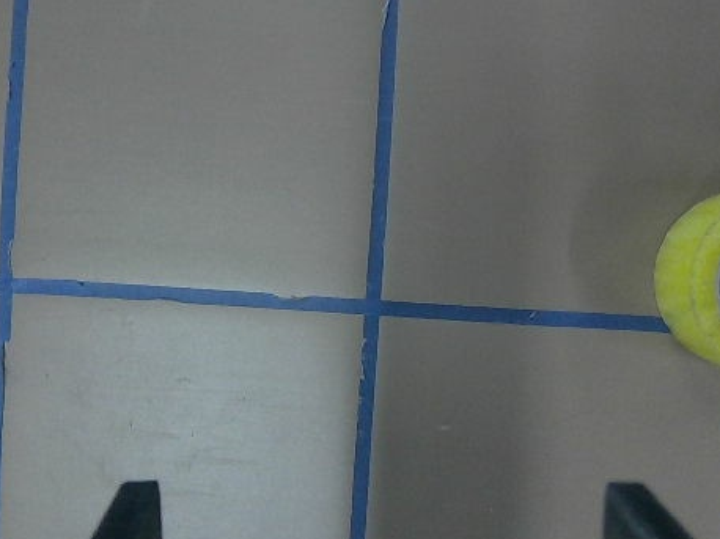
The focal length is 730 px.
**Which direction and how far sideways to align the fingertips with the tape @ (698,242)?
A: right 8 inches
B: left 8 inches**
A

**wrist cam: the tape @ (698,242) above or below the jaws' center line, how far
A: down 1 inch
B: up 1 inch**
B

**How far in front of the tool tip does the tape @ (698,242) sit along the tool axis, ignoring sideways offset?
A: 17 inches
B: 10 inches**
B

